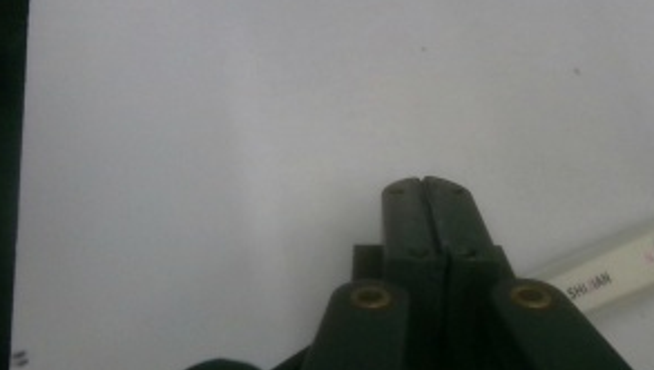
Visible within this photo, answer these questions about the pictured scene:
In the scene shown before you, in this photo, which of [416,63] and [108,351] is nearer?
[108,351]

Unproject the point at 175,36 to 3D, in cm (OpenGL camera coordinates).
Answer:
(-3.9, 3.9, -13.1)

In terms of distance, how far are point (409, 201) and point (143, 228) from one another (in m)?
0.061

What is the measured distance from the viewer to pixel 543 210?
0.116 m

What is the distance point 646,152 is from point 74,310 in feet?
0.471

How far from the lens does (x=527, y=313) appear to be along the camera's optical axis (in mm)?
62

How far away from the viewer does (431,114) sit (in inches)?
4.90

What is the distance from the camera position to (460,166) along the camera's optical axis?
4.71 inches

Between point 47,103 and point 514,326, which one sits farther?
point 47,103

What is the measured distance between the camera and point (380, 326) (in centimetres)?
6.1

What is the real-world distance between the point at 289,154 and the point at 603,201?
8.0cm

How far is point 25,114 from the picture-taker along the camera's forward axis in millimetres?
123

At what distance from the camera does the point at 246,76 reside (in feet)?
0.418

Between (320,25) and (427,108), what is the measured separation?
0.038 m

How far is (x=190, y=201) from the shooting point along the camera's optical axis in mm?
115

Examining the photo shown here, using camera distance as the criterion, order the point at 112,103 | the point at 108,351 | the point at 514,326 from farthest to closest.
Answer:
the point at 112,103, the point at 108,351, the point at 514,326

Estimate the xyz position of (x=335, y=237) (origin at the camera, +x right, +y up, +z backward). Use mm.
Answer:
(2, -12, -113)

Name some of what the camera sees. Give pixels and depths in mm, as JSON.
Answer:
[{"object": "white stick", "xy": [635, 261], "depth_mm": 109}]
